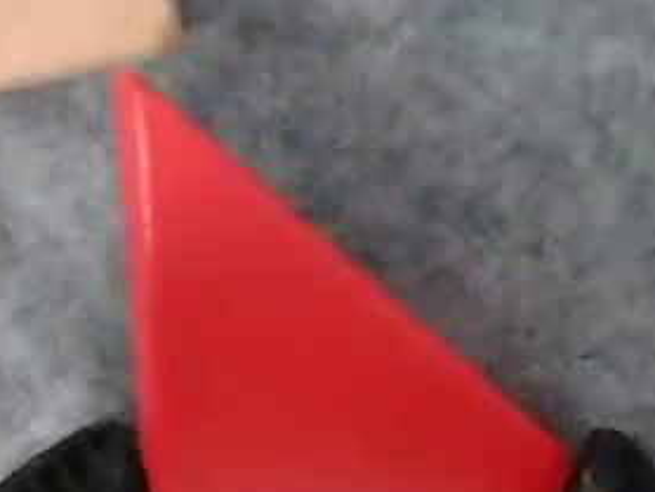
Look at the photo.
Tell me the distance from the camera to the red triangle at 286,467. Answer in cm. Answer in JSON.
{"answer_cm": 10.5}

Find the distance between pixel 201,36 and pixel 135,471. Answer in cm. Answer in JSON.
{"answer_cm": 4.5}

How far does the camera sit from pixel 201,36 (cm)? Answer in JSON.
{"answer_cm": 10.5}

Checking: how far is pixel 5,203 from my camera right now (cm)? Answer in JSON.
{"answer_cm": 11.0}

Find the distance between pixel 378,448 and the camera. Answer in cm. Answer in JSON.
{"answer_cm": 10.7}

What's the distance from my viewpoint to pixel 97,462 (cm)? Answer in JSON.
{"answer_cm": 10.7}

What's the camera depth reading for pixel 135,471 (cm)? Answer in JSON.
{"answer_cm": 10.8}

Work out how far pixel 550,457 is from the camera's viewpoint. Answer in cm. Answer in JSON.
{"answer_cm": 11.3}

